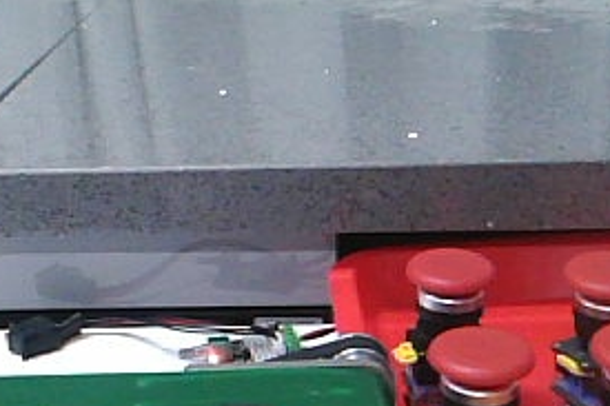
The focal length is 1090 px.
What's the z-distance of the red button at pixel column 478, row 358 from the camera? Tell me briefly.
40.0 cm or so.
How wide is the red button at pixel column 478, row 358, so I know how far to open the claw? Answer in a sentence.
It's about 3.7 cm across.
